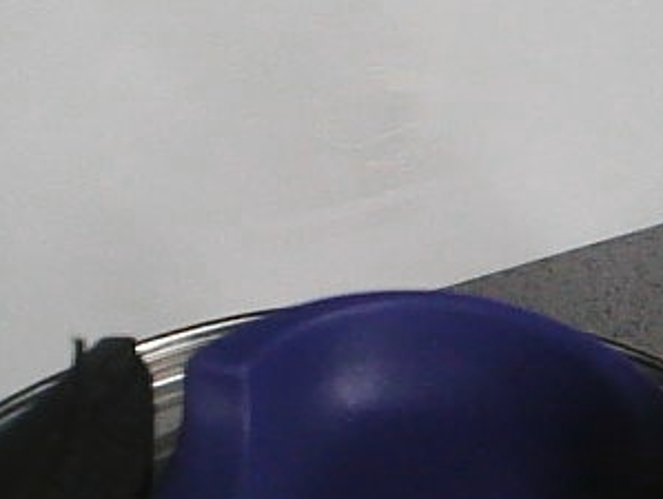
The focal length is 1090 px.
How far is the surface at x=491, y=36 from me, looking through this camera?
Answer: approximately 16.0 inches
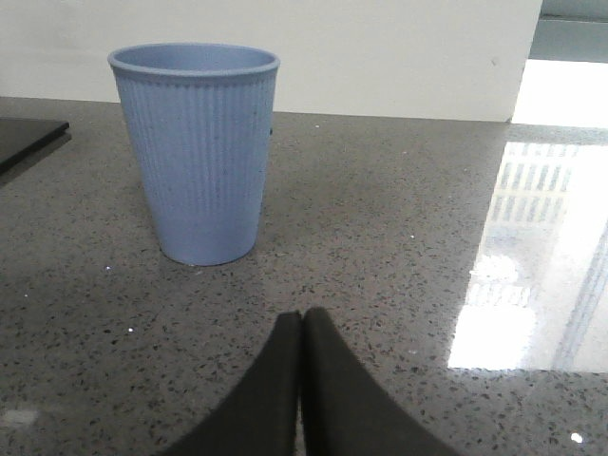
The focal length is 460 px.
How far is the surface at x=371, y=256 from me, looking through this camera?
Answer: approximately 10.9 inches
